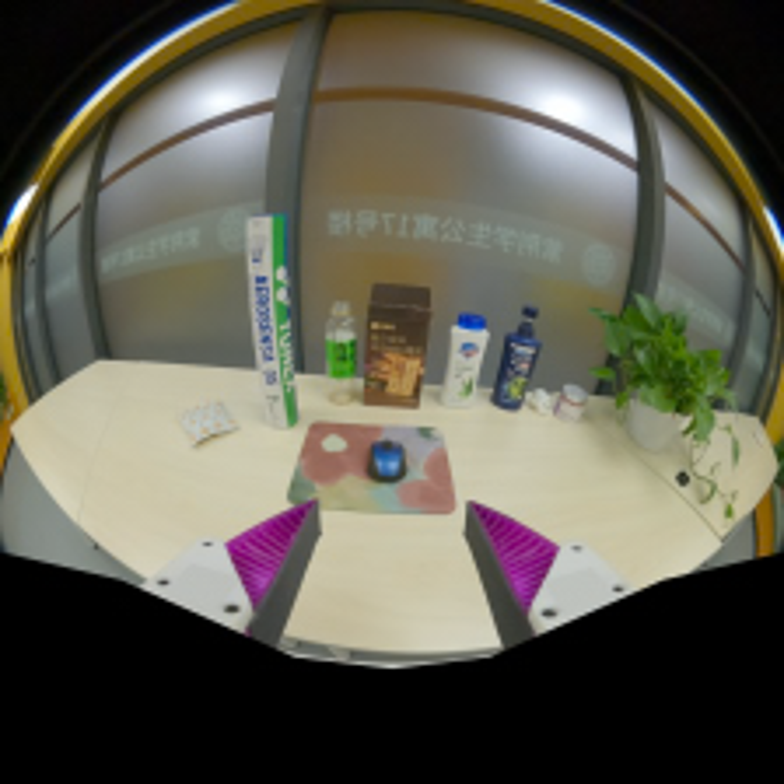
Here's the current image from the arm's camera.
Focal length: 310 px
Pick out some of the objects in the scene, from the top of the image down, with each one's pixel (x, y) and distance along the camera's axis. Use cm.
- brown box: [397, 316], 54.5 cm
- white bottle: [341, 334], 57.0 cm
- white bottle: [467, 344], 58.5 cm
- dark blue pump bottle: [519, 355], 59.5 cm
- small white jar: [572, 400], 61.0 cm
- crumpled white tissue: [540, 400], 66.3 cm
- white tissue packet: [208, 421], 52.0 cm
- blue computer mouse: [386, 460], 46.0 cm
- floral mouse pad: [330, 467], 48.7 cm

